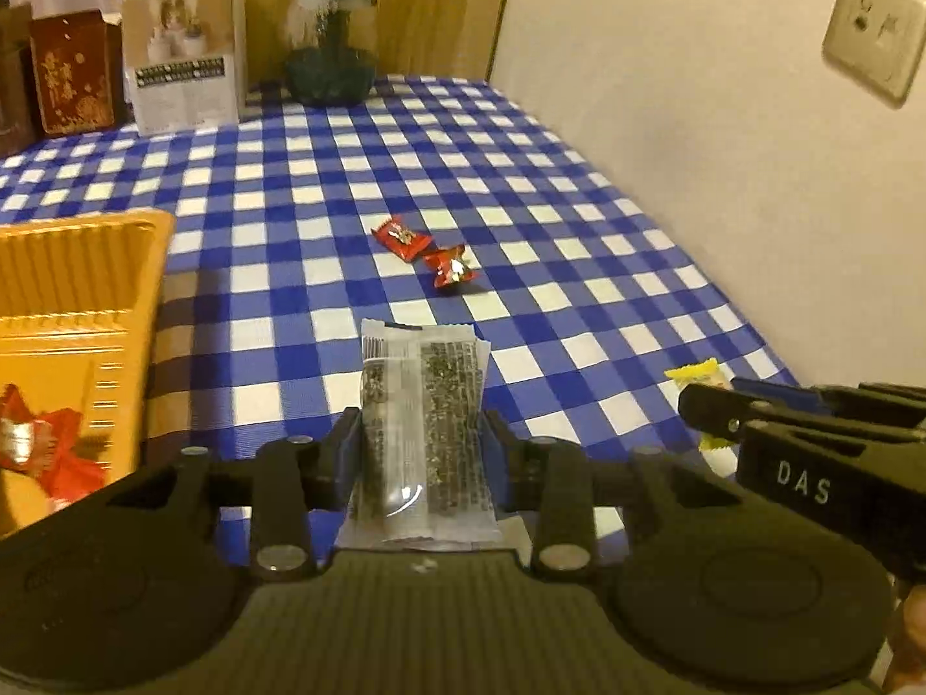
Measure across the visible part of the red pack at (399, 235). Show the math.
True size ≈ 3.8 cm
Edge pixels: (383, 223), (420, 251)
Size in pixels = √((420 - 383)² + (251 - 223)²) = 46 px
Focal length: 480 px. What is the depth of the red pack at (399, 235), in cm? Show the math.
Distance = focal length × true size / size in pixels = 480 × 3.8 / 46 = 39.7 cm
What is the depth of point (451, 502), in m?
0.13
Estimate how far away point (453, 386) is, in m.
0.16
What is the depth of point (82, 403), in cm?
24.1
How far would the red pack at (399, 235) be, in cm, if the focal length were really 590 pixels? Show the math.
Distance = focal length × true size / size in pixels = 590 × 3.8 / 46 = 48.7 cm
